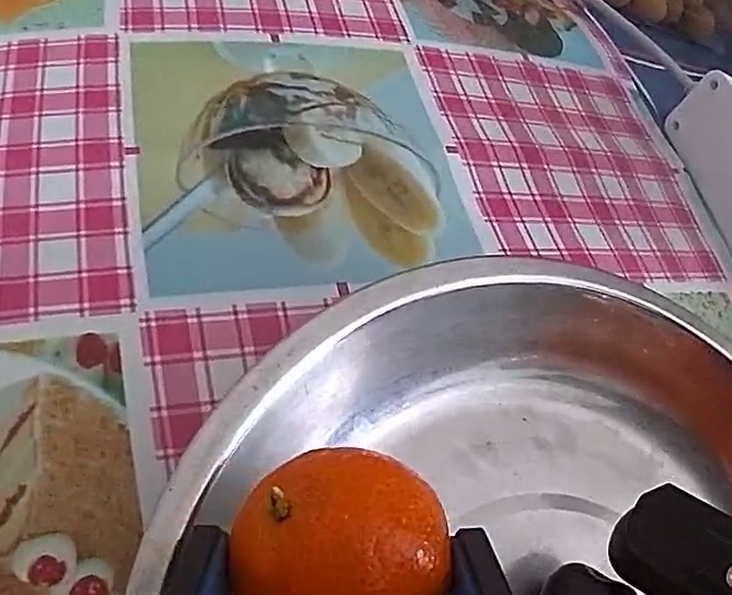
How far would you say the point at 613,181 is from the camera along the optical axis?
27.9cm

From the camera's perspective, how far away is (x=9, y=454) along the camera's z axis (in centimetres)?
14.7

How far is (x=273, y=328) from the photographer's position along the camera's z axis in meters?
0.189

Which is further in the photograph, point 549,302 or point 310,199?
point 310,199

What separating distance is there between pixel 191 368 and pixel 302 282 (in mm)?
45

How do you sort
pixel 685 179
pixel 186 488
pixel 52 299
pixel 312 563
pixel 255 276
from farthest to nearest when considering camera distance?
pixel 685 179 > pixel 255 276 > pixel 52 299 > pixel 186 488 > pixel 312 563

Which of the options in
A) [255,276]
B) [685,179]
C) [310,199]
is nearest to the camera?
[255,276]

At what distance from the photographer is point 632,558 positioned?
139 millimetres

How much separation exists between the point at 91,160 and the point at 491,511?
16.3 cm

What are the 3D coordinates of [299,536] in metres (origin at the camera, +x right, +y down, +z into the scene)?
(-0.010, 0.037, 0.100)

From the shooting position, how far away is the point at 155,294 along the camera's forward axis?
0.183 meters

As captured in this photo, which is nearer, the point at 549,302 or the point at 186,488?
the point at 186,488

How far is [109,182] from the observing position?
199 mm

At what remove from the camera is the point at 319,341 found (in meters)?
0.153

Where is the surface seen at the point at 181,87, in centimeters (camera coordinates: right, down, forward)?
(-6.5, -7.7, 22.8)

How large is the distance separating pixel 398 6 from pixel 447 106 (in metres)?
0.067

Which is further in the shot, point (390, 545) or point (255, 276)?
point (255, 276)

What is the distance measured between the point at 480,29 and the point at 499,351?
186mm

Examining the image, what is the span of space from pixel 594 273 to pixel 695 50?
310mm

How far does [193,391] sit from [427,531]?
88 mm

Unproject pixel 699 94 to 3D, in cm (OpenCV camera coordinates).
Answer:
(16.8, -10.5, 30.0)

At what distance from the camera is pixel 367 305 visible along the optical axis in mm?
162

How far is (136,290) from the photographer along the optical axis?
7.16 inches
